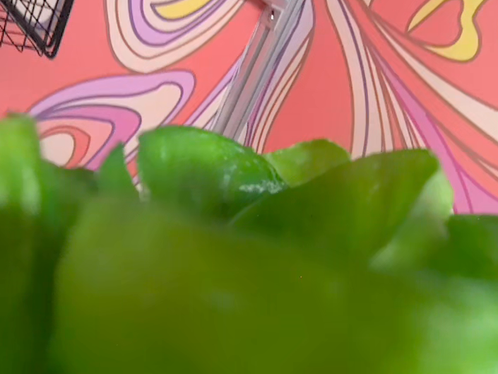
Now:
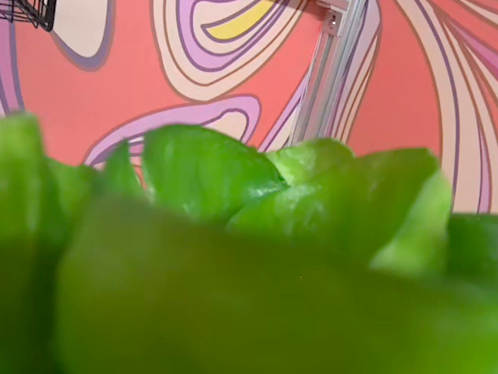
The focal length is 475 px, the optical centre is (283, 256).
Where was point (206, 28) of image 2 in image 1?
[155, 6]
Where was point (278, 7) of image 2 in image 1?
out of view
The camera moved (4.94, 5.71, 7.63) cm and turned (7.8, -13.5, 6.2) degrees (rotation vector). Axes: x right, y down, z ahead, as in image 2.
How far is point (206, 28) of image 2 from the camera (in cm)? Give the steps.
Match in image 1: (155, 6)
Lens distortion: small, but non-square pixels can throw off triangulation
Depth ~ 53.8 cm
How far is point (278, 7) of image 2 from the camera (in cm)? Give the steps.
Match in image 1: out of view, so can't triangulate
Depth ~ 58.5 cm
